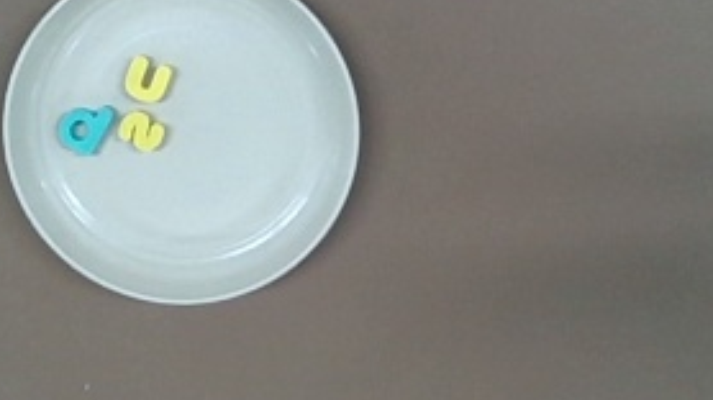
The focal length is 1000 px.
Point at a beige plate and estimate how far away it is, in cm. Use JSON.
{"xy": [237, 224], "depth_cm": 58.1}
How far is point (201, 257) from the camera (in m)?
0.582
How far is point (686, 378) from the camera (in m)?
0.605
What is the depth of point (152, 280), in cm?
57.8
